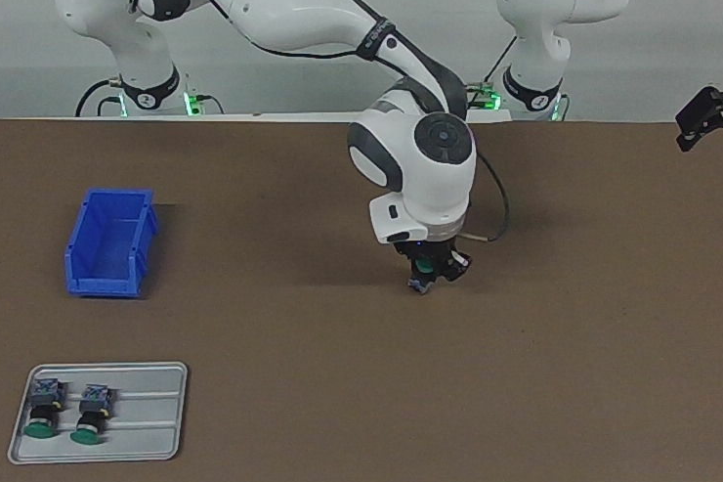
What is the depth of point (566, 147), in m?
1.206
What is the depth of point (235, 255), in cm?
104.7
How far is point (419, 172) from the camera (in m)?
0.709
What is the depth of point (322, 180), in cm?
115.4
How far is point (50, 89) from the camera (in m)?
1.931
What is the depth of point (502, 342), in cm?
96.1
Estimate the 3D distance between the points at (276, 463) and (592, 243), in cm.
66.1
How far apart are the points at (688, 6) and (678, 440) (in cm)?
143.3
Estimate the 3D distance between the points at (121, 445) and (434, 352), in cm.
48.3
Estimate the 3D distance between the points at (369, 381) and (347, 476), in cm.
14.3
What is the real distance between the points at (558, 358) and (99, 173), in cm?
88.6
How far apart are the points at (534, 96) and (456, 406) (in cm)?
73.0
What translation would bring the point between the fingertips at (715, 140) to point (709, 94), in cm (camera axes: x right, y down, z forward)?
-6.5, -3.6, -9.3
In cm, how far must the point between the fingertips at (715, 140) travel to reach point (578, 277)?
33.1
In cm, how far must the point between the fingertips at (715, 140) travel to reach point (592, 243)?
33.4
